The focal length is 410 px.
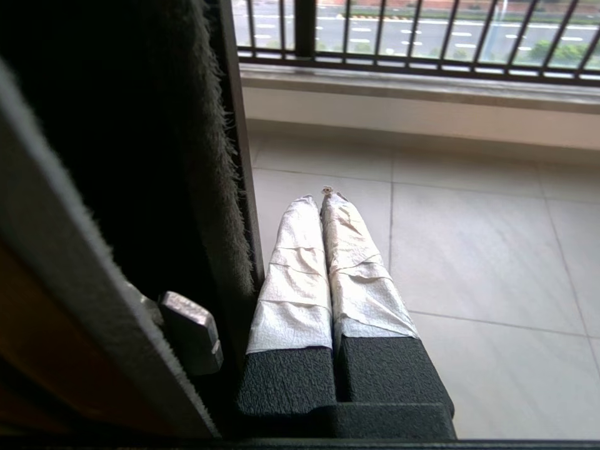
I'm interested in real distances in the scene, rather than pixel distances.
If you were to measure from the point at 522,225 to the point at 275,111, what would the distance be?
1.062 m

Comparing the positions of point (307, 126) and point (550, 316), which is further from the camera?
point (307, 126)

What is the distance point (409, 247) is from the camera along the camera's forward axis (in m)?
1.449

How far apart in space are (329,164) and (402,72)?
454 mm

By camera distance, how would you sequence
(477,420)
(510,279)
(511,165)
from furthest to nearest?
(511,165), (510,279), (477,420)

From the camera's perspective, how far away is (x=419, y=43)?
1584mm

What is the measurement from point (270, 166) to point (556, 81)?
1.144 meters

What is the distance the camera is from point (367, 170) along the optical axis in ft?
5.538

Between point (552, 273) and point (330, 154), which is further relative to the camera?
point (330, 154)

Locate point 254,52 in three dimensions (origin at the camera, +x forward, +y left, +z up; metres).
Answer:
(1.627, 0.184, 0.688)

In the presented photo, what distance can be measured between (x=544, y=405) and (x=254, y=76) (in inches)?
57.45

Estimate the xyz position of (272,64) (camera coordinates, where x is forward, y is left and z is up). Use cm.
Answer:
(164.9, 11.6, 64.8)

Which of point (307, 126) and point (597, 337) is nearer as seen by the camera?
point (597, 337)

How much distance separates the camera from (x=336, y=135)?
5.895 ft

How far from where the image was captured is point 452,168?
66.98 inches

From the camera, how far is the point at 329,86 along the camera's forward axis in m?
1.613

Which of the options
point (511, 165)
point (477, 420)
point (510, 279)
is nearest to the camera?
point (477, 420)

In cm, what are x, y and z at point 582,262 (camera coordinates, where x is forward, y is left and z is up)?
(141.4, -96.0, -12.9)

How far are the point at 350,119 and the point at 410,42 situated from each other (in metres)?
0.361

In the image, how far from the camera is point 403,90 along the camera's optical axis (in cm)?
158.1

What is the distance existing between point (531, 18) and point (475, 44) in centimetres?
18.7

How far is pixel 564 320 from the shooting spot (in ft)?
4.176

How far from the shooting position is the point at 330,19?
5.113 feet
